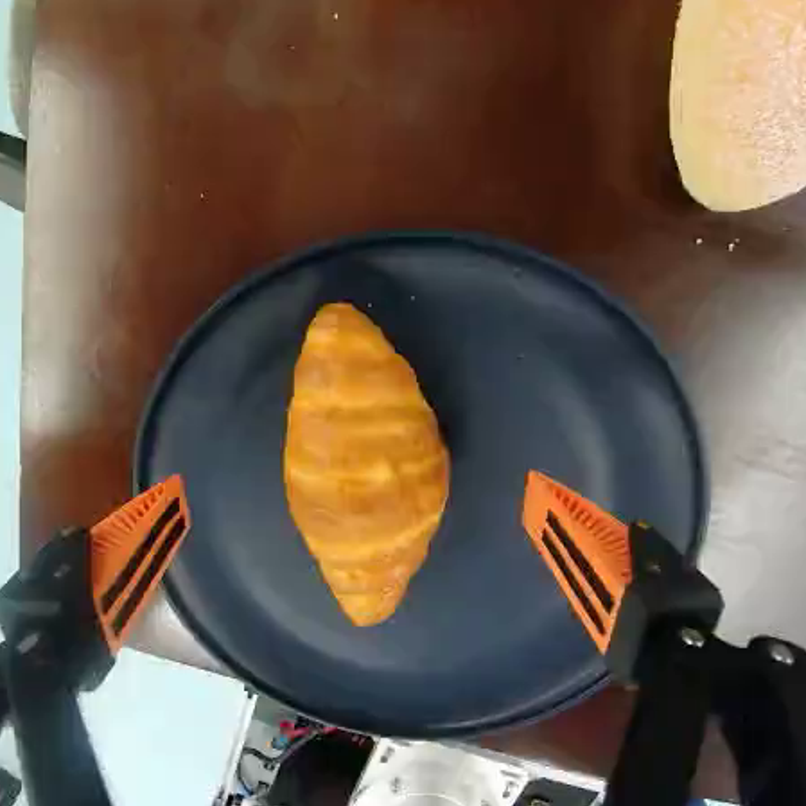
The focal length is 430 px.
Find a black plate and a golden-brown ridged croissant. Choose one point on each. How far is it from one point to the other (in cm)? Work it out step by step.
Black plate: at (543, 377), depth ≈ 18.2 cm
Golden-brown ridged croissant: at (367, 462), depth ≈ 15.4 cm
Difference across the image ≈ 8.2 cm
Depth difference = 18.2 - 15.4 = 2.8 cm
Distance = sqrt(difference across the image^2 + depth difference^2) = sqrt(8.2^2 + 2.8^2) = 8.7 cm
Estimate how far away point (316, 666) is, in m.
0.232
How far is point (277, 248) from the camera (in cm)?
18.4
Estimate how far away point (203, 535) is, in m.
0.214
